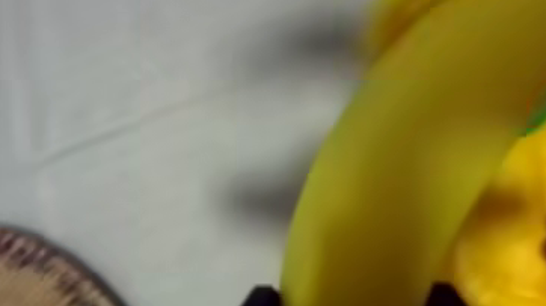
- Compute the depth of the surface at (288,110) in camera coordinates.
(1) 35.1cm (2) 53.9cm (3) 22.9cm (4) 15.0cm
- 1
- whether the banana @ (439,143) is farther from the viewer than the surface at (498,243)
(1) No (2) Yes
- 1
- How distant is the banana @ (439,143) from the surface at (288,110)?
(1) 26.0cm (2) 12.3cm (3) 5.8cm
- 1
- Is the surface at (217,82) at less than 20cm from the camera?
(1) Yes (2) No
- 2
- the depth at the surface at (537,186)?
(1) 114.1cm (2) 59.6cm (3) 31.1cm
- 3
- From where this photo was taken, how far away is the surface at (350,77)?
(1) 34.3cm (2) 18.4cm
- 1
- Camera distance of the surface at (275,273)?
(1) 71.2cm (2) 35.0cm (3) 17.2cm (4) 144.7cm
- 2
